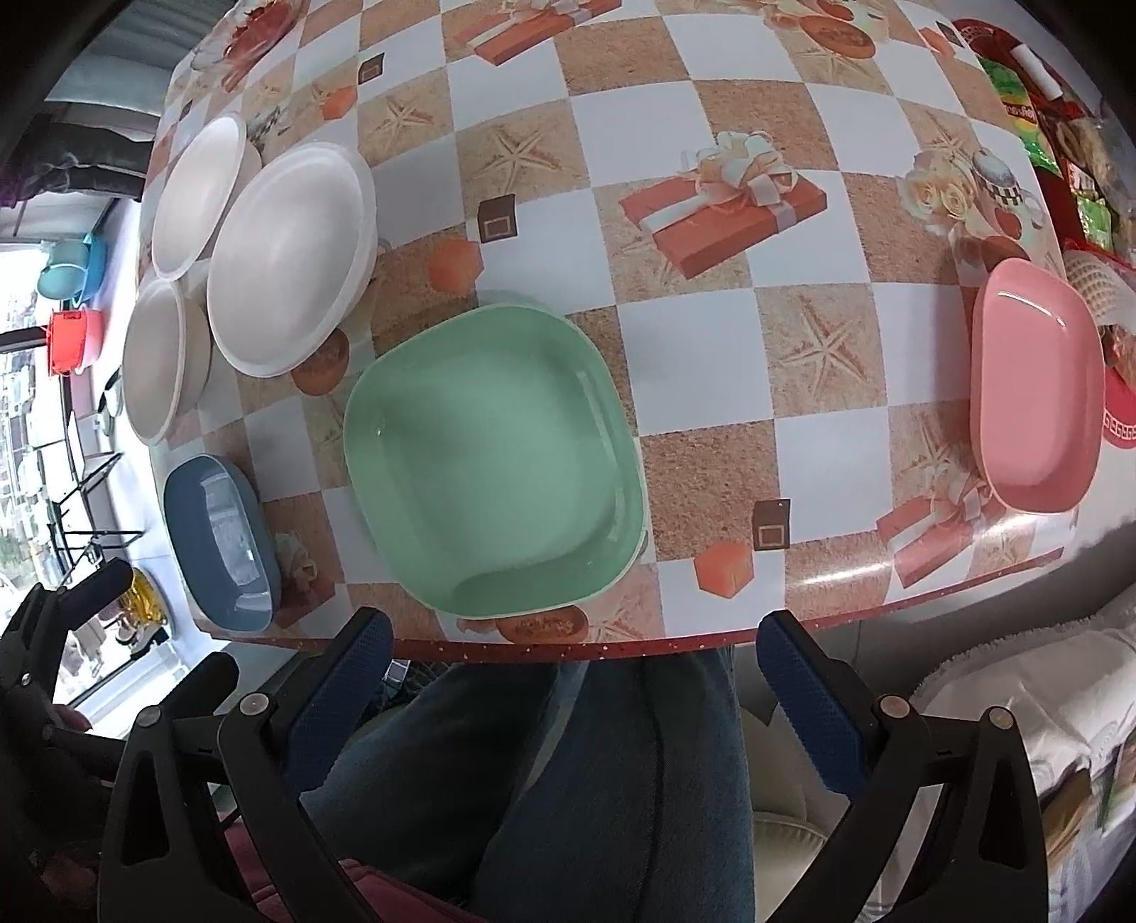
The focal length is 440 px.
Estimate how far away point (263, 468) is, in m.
0.268
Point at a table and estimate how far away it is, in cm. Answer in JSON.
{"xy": [711, 341], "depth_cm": 19.4}
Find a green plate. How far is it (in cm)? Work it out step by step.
Location: (493, 461)
Edge pixels: (445, 322), (543, 609)
Apparent size = sqrt((543 - 445)**2 + (609 - 322)**2) = 303 px
Real size ~ 15.1 cm
Depth = focal length * real size / apparent size = 440 * 15.1 / 303 = 21.9 cm
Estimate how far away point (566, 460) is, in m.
0.221
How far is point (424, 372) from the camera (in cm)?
21.8
